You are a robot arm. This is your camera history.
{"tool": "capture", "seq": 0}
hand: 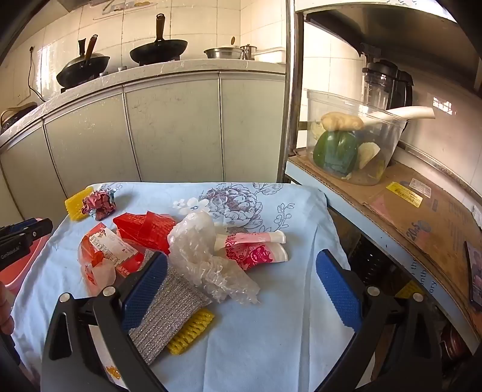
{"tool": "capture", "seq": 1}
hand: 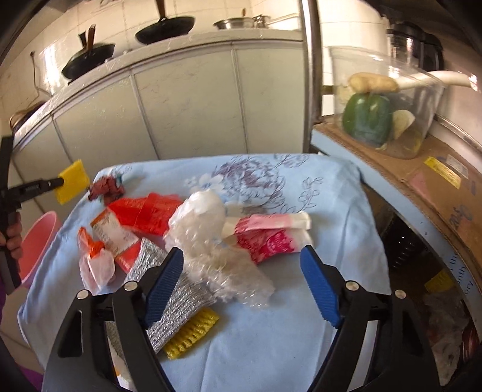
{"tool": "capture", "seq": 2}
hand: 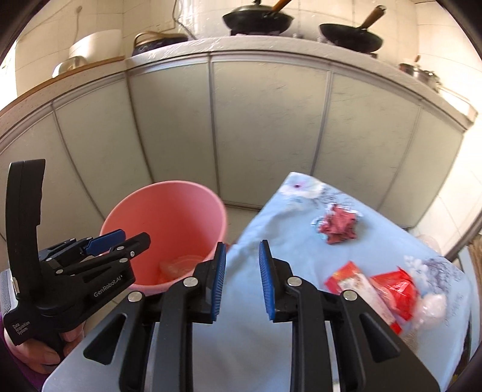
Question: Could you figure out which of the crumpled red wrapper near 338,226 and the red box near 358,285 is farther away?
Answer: The crumpled red wrapper.

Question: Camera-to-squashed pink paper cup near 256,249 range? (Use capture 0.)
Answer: 22.0cm.

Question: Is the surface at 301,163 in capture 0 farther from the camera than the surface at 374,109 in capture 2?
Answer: Nope.

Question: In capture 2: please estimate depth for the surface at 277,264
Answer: 9.5cm.

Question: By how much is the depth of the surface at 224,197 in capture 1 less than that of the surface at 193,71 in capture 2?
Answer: 26.3cm.

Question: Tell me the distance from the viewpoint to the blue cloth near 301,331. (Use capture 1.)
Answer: 12.0cm.

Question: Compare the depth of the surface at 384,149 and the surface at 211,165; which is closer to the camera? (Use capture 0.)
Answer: The surface at 384,149.

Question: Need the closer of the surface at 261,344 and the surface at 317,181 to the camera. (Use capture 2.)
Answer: The surface at 261,344.

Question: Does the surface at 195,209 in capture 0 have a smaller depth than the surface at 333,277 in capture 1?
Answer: Nope.

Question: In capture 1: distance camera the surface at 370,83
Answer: 17.9cm.

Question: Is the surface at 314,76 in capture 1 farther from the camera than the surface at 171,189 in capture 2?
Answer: Nope.

